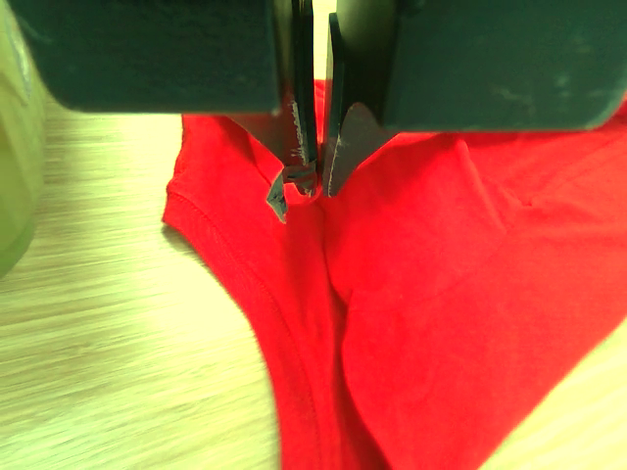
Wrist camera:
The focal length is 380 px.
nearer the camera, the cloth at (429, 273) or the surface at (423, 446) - the surface at (423, 446)
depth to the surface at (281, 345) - 20.3 centimetres
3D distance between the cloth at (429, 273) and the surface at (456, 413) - 8.6 centimetres
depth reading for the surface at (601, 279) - 29.6 centimetres
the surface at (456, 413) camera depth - 20.7 centimetres
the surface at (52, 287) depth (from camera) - 19.1 centimetres
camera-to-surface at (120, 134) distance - 25.8 centimetres
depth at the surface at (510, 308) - 25.7 centimetres
